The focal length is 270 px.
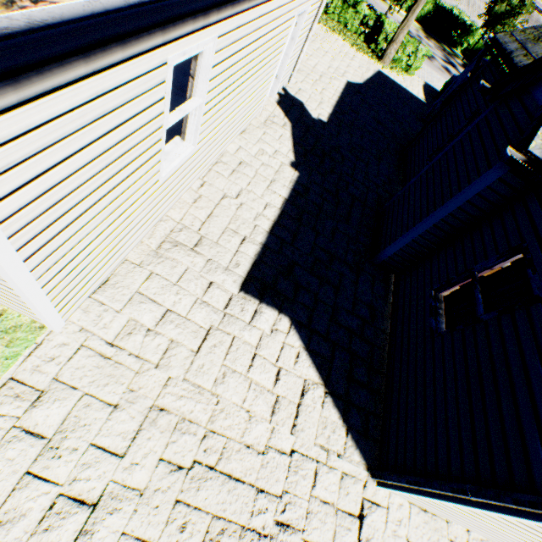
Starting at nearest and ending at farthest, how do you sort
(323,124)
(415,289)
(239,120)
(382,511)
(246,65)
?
(382,511), (246,65), (415,289), (239,120), (323,124)

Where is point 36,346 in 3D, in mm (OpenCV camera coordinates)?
(-2756, 892, 3189)

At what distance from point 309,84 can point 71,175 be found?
32.7 feet

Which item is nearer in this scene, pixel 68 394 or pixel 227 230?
pixel 68 394

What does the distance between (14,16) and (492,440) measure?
4.66m

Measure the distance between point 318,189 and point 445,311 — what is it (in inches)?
154

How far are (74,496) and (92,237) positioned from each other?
2653 millimetres

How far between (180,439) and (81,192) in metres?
2.94

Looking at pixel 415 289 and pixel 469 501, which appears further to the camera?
pixel 415 289

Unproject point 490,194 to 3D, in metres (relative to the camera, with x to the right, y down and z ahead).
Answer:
(3.54, -1.24, 4.37)

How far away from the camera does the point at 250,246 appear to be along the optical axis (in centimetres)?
513

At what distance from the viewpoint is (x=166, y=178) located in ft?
13.0

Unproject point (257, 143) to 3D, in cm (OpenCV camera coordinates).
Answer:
(-35, -318, 677)

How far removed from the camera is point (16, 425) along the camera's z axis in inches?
111

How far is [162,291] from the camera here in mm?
4070

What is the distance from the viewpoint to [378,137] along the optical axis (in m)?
9.73

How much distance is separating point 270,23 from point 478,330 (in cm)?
585

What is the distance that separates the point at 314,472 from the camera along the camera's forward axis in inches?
145

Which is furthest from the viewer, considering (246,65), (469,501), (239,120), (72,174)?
(239,120)

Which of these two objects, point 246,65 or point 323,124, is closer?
point 246,65

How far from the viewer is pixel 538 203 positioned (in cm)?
387

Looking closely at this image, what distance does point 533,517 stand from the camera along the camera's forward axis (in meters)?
2.34

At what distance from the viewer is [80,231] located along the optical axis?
2.70 meters
